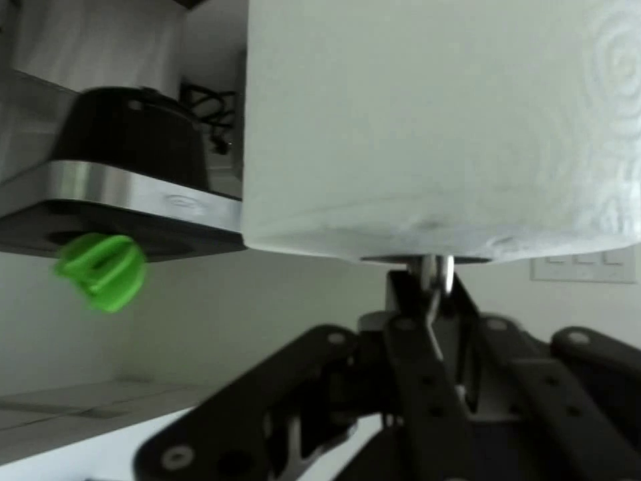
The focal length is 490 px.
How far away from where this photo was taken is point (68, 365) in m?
0.844

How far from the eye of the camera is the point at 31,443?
0.511 m

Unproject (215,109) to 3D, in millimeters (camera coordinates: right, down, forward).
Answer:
(-167, -208, 784)

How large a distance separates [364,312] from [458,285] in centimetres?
78.8

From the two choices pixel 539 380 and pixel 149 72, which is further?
pixel 149 72

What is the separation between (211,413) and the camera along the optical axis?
0.305ft

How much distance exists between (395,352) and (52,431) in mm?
586

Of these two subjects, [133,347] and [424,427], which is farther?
[133,347]

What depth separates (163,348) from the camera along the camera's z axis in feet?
3.322

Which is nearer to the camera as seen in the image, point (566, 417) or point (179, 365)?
point (566, 417)

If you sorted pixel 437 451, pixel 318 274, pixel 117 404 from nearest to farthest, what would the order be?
pixel 437 451 < pixel 117 404 < pixel 318 274

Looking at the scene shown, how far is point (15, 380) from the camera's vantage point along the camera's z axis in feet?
2.441

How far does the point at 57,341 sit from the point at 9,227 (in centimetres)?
46.1

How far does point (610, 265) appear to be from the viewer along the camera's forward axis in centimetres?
83.3

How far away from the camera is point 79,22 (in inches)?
20.88

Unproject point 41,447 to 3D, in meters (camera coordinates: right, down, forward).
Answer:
(-0.280, 0.208, 0.497)

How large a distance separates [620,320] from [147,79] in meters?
0.817

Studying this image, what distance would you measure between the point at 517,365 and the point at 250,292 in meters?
0.910

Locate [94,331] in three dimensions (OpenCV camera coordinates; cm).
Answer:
(-41.2, 16.5, 90.1)

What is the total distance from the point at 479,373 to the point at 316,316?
33.02 inches

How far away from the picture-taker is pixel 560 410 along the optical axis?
8.7 centimetres

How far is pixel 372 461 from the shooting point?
84mm

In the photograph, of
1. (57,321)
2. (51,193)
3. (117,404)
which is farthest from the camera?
(57,321)
